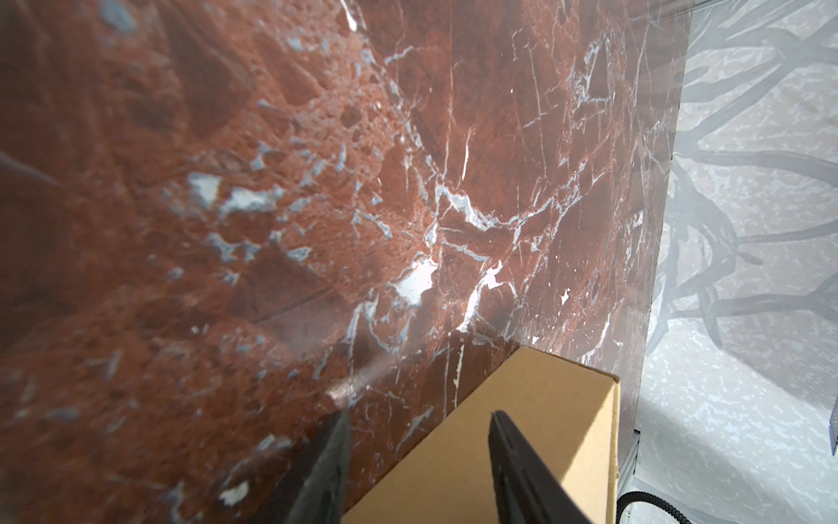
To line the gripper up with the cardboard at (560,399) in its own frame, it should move 67 millimetres right and 27 millimetres down.
